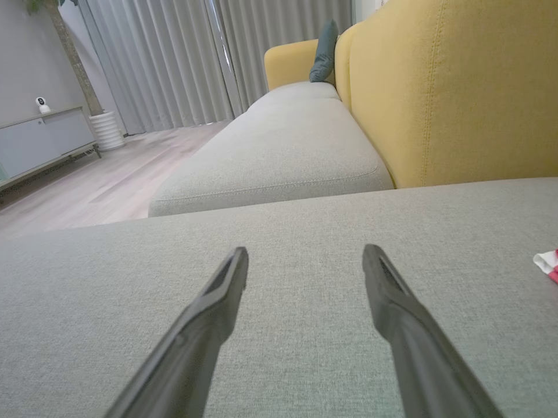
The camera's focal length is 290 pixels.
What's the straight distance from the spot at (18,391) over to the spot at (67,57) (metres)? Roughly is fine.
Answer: About 3.85 metres.
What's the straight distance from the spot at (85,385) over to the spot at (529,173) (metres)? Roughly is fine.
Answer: About 0.66 metres.
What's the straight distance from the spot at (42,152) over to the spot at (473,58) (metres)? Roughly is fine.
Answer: About 2.94 metres.
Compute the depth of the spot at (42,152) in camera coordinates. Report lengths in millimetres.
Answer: About 2397 millimetres.
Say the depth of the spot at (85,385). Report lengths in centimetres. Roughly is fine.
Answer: About 20 centimetres.
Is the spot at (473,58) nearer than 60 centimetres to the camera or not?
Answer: Yes.
